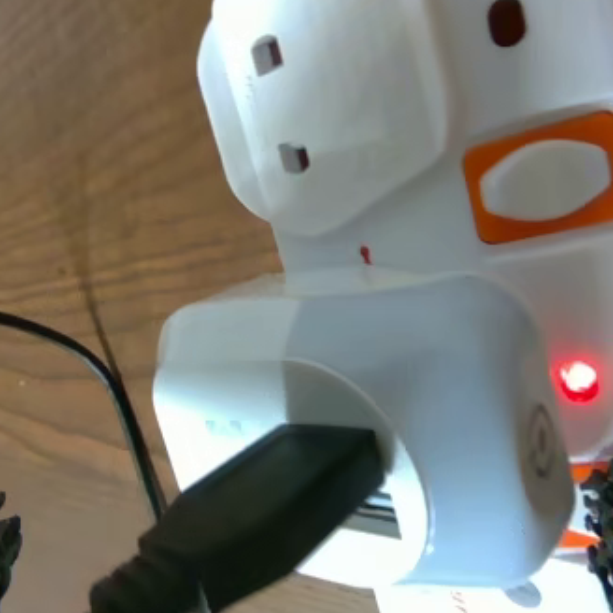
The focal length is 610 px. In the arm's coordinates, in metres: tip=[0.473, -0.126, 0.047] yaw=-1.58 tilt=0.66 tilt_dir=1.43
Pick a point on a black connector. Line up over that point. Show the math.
Black connector: pixel (251, 520)
Spot straight below the gripper: (442, 385)
Offset right in the picture ~ 0.014 m (as if seen from straight overhead; perspective puts the point's pixel left of the landing spot)
Offset up in the picture ~ 0.022 m (as if seen from straight overhead; perspective puts the point's pixel below the landing spot)
Picture right, in the arm's axes = (cos(yaw), sin(yaw)) = (cos(-1.58), sin(-1.58)) = (-0.009, -1.000)
Picture up, in the arm's axes = (-sin(yaw), cos(yaw)) = (1.000, -0.009)
Move = offset right * picture right + offset up * picture up = 0.014 * (-0.009, -1.000) + 0.022 * (1.000, -0.009) = (0.022, -0.014) m
Target = tip + move = (0.473, -0.126) + (0.022, -0.014) = (0.495, -0.140) m
Distance to move = sqrt(0.022**2 + (-0.014)**2) = 0.026 m
Already lined up (within 0.02 m)? 0.026 >= 0.02, so no
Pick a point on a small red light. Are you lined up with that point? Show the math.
Small red light: pixel (578, 374)
Spot straight below the gripper: (442, 385)
Offset right in the picture ~ 0.032 m
Offset up in the picture ~ 0.022 m
Picture right, in the arm's axes = (cos(yaw), sin(yaw)) = (cos(-1.58), sin(-1.58)) = (-0.009, -1.000)
Picture up, in the arm's axes = (-sin(yaw), cos(yaw)) = (1.000, -0.009)
Move = offset right * picture right + offset up * picture up = 0.032 * (-0.009, -1.000) + 0.022 * (1.000, -0.009) = (0.022, -0.032) m
Target = tip + move = (0.473, -0.126) + (0.022, -0.032) = (0.495, -0.158) m
Distance to move = sqrt(0.022**2 + (-0.032)**2) = 0.039 m
Lined up (within 0.02 m)? 0.039 >= 0.02, so no
